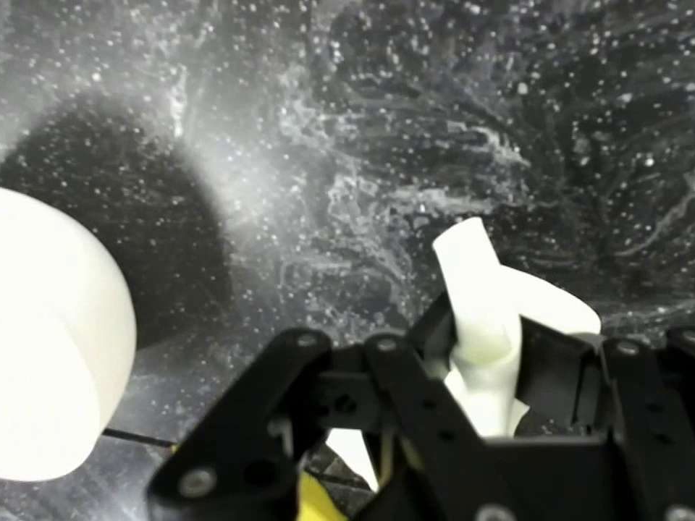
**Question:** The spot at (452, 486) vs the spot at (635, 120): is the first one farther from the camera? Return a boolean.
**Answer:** False

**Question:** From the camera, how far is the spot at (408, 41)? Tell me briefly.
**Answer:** Around 5.6 inches.

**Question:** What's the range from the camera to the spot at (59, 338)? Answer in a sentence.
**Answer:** It's roughly 6.4 inches from the lens.

